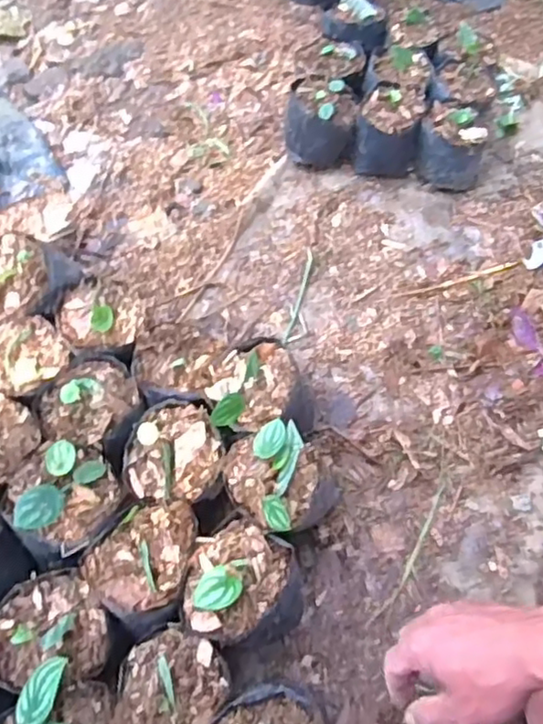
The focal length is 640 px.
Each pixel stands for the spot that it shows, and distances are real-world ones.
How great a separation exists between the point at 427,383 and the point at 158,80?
664 millimetres

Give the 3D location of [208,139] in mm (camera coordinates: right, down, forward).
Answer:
(-96, -342, 959)

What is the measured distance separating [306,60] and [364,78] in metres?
0.087

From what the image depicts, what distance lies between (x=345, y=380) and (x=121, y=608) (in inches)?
13.06

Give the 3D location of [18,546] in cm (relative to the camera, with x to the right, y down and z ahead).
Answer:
(-22.3, 16.0, 62.1)

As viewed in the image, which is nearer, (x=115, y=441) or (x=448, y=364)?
(x=115, y=441)

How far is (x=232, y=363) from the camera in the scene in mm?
659

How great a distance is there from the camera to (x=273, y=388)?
639 mm

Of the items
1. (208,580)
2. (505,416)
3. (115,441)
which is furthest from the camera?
(505,416)

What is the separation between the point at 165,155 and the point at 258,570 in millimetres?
624

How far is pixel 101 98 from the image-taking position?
0.990 metres

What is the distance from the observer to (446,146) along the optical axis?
0.812 m

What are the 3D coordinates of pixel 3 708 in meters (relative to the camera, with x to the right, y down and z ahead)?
(-0.205, 0.264, 0.556)

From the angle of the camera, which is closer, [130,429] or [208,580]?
[208,580]

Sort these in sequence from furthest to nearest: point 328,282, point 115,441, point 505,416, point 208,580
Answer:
point 328,282 > point 505,416 > point 115,441 > point 208,580

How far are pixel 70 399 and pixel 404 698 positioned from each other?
1.313 feet

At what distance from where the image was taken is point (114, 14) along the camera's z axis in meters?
1.093

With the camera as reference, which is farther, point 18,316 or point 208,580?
point 18,316

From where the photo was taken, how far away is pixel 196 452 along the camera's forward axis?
62.8 cm

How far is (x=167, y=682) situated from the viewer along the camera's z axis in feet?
1.797

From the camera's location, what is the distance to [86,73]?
1013 mm

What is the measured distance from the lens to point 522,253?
81.3 cm

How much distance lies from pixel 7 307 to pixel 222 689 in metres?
0.425
